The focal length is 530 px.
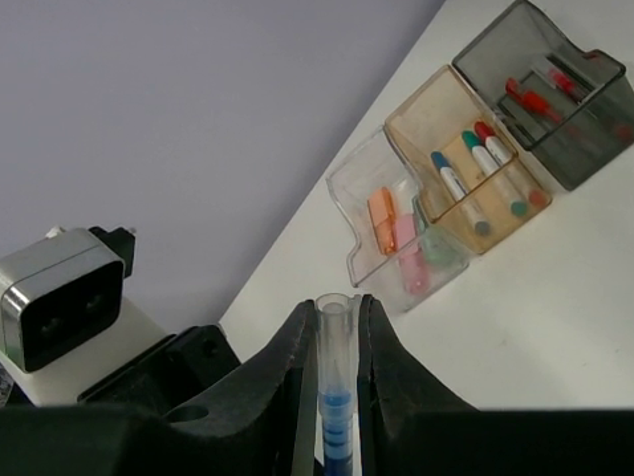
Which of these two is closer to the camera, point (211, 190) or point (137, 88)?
point (137, 88)

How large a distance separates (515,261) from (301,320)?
11.94 inches

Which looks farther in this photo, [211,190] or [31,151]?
[211,190]

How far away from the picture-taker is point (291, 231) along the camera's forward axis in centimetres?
66.7

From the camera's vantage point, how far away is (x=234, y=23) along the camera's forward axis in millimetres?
594

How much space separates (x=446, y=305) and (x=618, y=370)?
5.76 inches

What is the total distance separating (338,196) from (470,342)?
0.668 ft

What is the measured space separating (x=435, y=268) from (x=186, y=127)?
35.0cm

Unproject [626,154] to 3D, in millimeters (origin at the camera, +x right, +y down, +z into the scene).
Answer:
(223, -60, 360)

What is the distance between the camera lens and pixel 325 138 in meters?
0.69

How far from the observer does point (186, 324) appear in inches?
27.78

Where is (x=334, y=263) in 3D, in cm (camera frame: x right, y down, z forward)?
(2.0, 2.7, 56.2)

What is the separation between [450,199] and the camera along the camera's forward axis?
455 mm

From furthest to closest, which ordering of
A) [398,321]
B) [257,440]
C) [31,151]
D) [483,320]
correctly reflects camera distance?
[31,151] → [398,321] → [483,320] → [257,440]

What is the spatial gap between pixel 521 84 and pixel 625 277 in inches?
8.72

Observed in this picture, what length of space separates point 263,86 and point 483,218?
1.149 ft

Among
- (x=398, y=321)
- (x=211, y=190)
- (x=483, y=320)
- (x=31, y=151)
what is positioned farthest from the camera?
(x=211, y=190)

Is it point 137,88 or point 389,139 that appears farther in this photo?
point 137,88

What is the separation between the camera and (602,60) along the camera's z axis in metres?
0.34

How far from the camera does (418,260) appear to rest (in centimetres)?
40.6

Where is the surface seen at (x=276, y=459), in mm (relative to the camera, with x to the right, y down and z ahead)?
(-5, 30, 70)

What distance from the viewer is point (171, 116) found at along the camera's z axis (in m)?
0.60

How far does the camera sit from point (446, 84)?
0.48 meters
